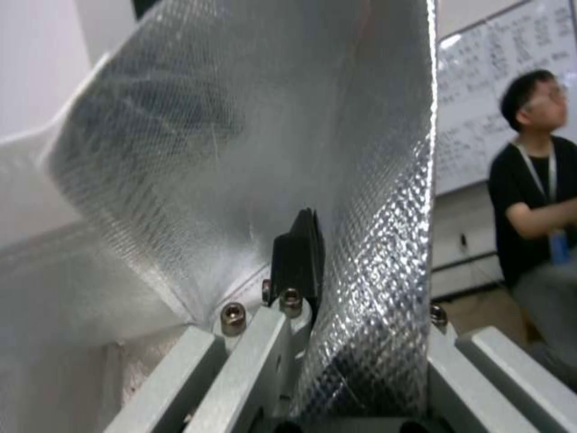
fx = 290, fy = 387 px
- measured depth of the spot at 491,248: 2.53 meters
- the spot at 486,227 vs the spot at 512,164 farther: the spot at 486,227
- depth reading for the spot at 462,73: 2.16 meters
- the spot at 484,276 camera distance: 2.56 meters
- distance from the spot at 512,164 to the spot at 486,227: 1.33 meters
